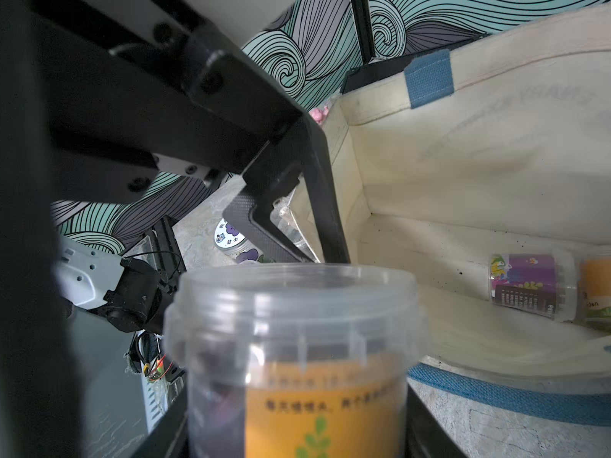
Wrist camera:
The canvas bag at [483, 166] lies at roughly 283mm from the camera.
The surface at [530, 192] lies at roughly 287mm from the camera.
The surface at [79, 210] lies at roughly 611mm from the camera.
